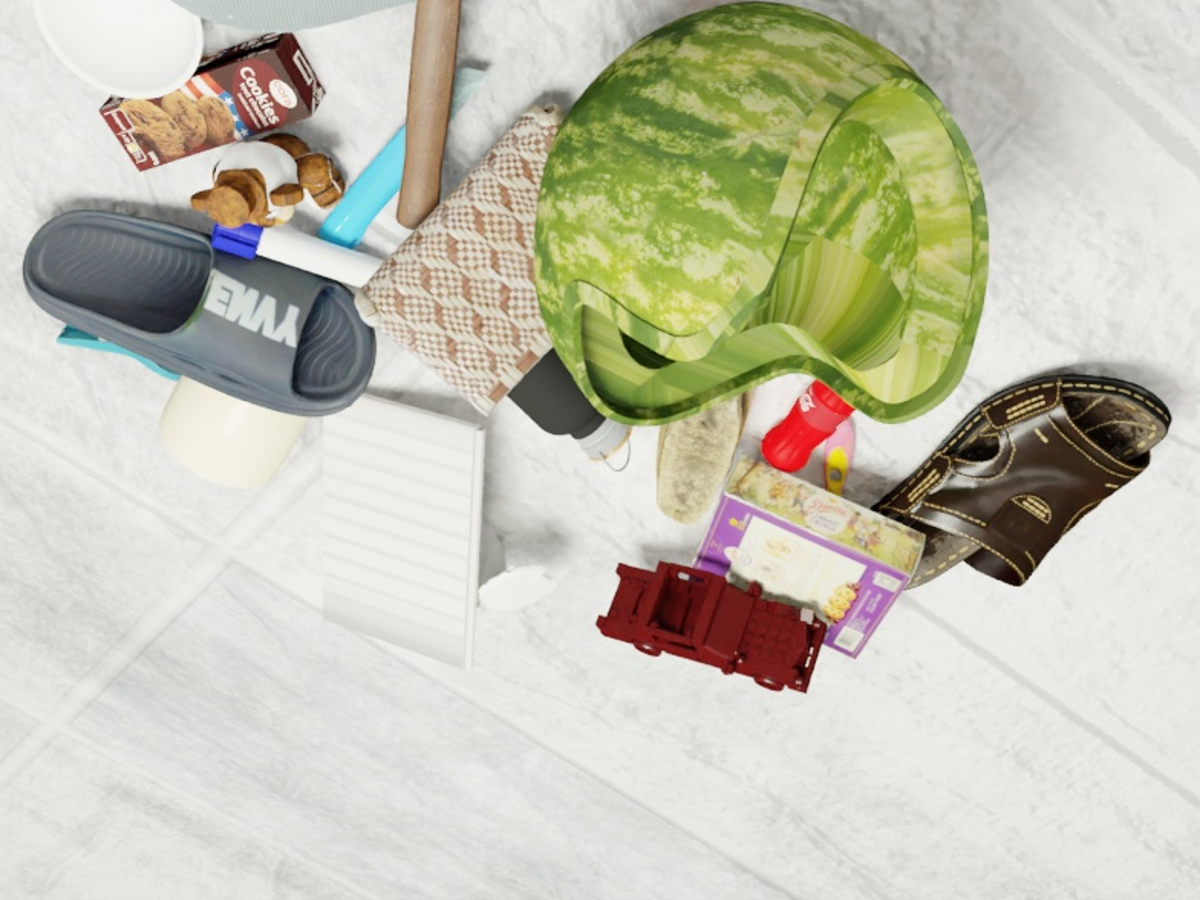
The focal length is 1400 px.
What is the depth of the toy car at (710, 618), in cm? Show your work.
Opposite edges: (615, 595), (818, 653)
Physical size ≈ 16.1 cm
Size in pixels = √((818 − 615)² + (653 − 595)²) = 211 px
Distance from the camera = focal length × physical size ÷ size in pixels = 1400 × 16.1 ÷ 211 = 106.8 cm
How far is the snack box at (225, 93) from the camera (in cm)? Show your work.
Opposite edges: (114, 136), (311, 65)
Physical size ≈ 13.9 cm
Size in pixels = √((311 − 114)² + (136 − 65)²) = 209 px
Distance from the camera = focal length × physical size ÷ size in pixels = 1400 × 13.9 ÷ 209 = 93.1 cm
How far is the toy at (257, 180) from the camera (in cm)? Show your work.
Opposite edges: (191, 205), (334, 161)
Physical size ≈ 9.9 cm
Size in pixels = √((334 − 191)² + (205 − 161)²) = 150 px
Distance from the camera = focal length × physical size ÷ size in pixels = 1400 × 9.9 ÷ 150 = 92.4 cm
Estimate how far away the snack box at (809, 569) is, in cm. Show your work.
Opposite edges: (713, 513), (896, 600)
Physical size ≈ 15.2 cm
Size in pixels = √((896 − 713)² + (600 − 513)²) = 203 px
Distance from the camera = focal length × physical size ÷ size in pixels = 1400 × 15.2 ÷ 203 = 104.8 cm
